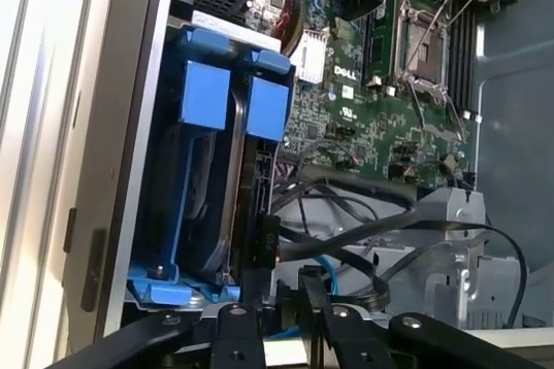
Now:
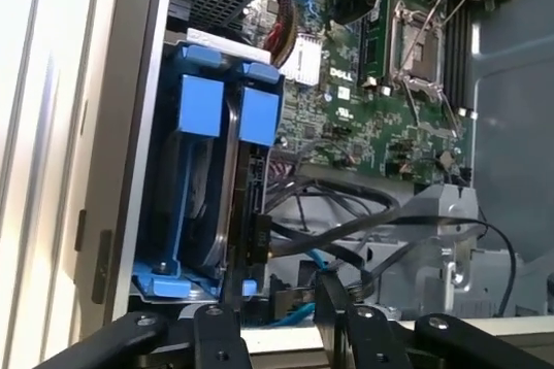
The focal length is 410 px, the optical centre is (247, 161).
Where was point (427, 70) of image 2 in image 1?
[432, 71]
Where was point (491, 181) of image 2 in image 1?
[495, 187]
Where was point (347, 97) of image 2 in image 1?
[351, 96]
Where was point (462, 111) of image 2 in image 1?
[467, 114]
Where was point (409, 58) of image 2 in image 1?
[414, 58]
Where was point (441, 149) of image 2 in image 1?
[444, 153]
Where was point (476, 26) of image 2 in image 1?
[481, 28]
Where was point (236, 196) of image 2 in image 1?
[242, 194]
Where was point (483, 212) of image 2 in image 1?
[488, 218]
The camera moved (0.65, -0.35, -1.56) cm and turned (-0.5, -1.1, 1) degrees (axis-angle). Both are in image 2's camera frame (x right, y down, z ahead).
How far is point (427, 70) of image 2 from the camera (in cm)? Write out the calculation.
In image 1: (432, 71)
Lens distortion: small
Corrected for the turn = (432, 71) rotated by (0.5, 1.1, -1) degrees = (440, 63)
Disparity in x = 440 − 427 = 13 px
Pixels from centre = 440 − 247 = 193 px
Depth = (focal length × move right − pixels from centre × move ahead) ÷ disparity = (410 × 0.65 − 193 × (-1.56)) ÷ 13 = (266.5 − (-301.08)) ÷ 13 = 567.58 ÷ 13 = 43.7 cm
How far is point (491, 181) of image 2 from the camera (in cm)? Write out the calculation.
In image 1: (495, 187)
Lens distortion: small
Corrected for the turn = (495, 187) rotated by (0.5, 1.1, -1) degrees = (506, 179)
Disparity in x = 506 − 491 = 15 px
Pixels from centre = 506 − 247 = 259 px
Depth = (focal length × move right − pixels from centre × move ahead) ÷ disparity = (410 × 0.65 − 259 × (-1.56)) ÷ 15 = (266.5 − (-404.04)) ÷ 15 = 670.54 ÷ 15 = 44.7 cm
